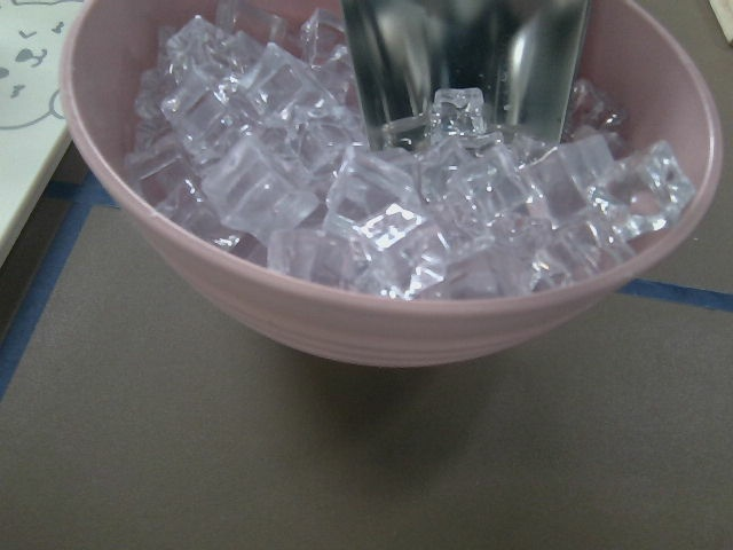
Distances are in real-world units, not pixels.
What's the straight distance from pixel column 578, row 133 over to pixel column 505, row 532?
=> 5.9in
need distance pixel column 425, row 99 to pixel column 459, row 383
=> 4.5in
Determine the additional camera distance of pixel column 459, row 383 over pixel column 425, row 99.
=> 1.3in
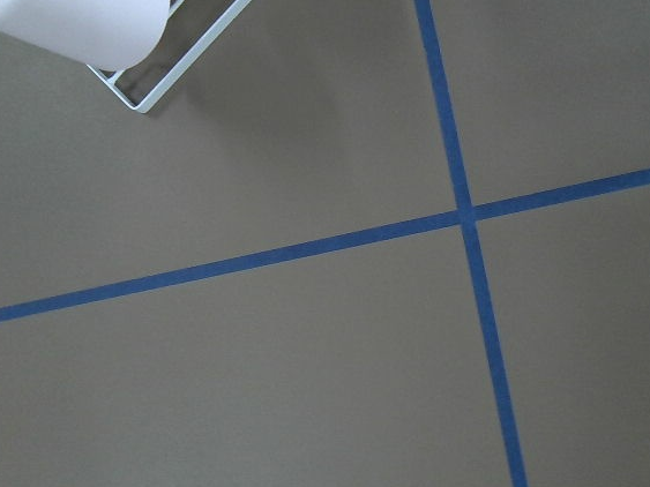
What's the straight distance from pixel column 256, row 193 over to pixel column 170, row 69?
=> 4.2in
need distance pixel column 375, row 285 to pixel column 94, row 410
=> 8.9in
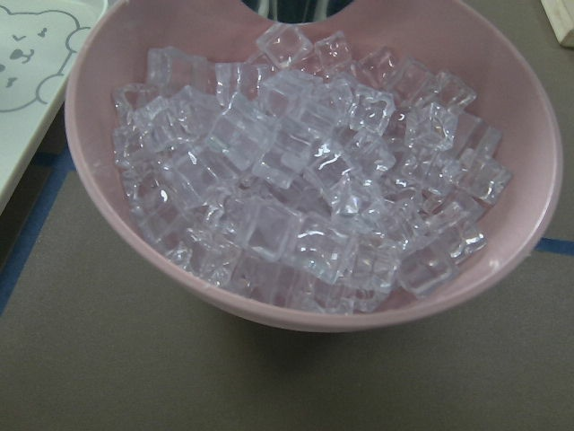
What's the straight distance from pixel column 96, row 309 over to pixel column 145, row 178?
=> 3.2in
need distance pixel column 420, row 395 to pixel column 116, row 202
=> 6.7in
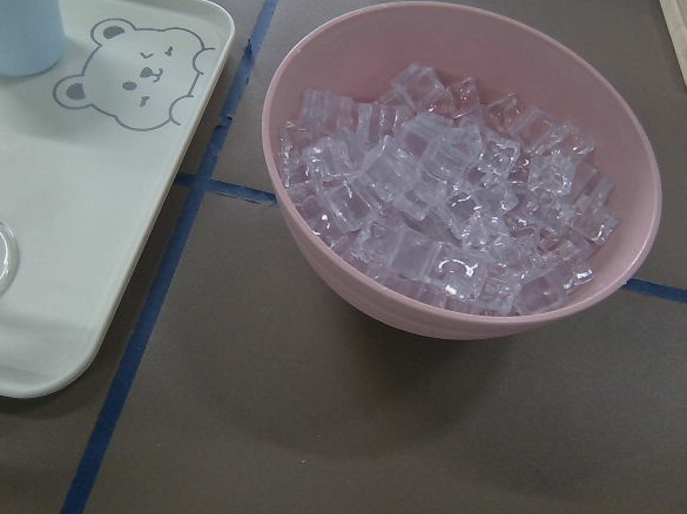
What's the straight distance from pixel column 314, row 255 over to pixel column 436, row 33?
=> 6.7in
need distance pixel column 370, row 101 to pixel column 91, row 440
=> 9.8in
